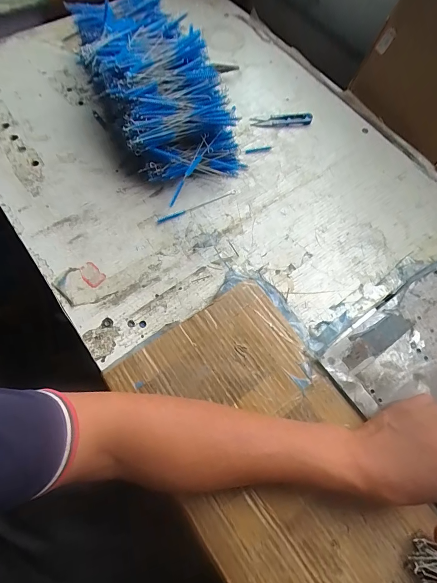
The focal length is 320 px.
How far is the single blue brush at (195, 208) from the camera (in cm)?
46.9
